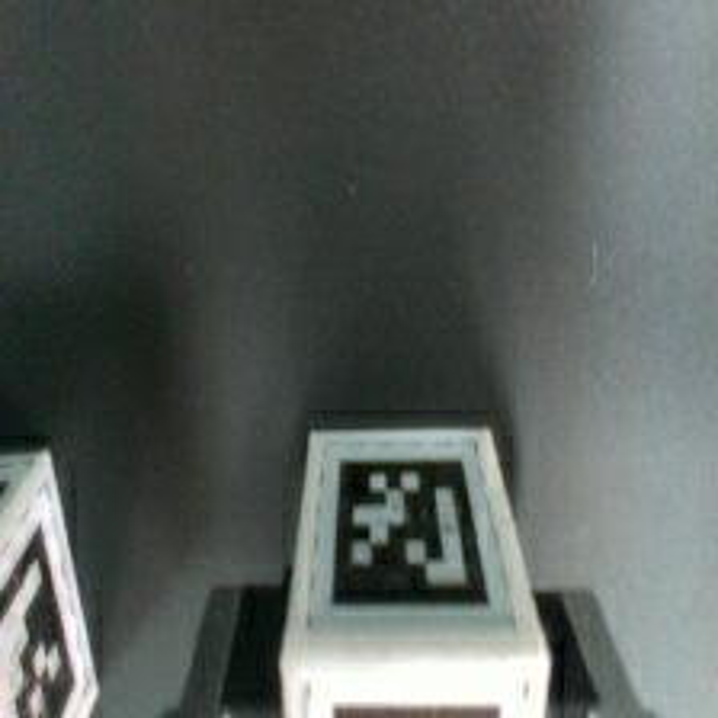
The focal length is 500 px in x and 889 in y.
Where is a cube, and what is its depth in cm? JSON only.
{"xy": [408, 597], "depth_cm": 6.1}
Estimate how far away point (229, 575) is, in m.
0.093
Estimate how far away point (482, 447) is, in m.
0.084
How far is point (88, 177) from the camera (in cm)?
7.7
